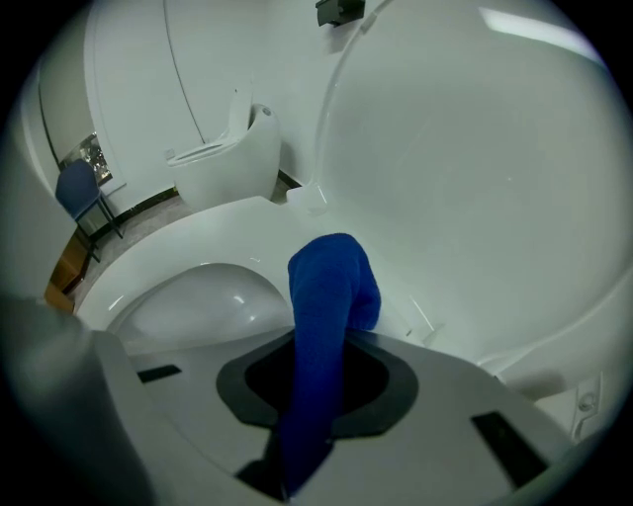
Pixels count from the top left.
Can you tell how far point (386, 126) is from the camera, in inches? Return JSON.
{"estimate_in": 4.6}
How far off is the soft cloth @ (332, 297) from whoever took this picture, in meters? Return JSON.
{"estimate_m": 0.083}
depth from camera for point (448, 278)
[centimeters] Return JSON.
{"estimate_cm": 10.3}
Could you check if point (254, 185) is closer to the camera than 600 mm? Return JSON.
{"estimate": false}
